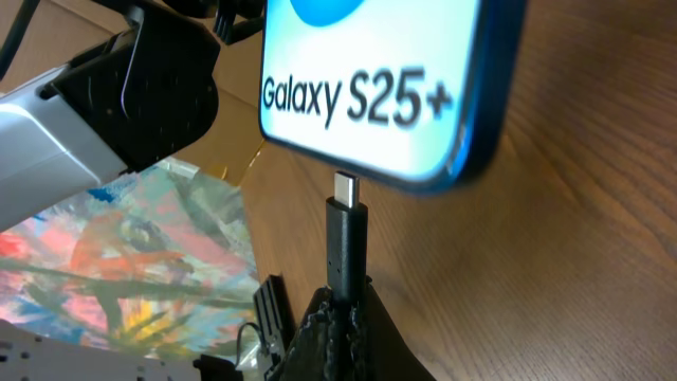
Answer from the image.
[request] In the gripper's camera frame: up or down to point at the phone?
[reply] up
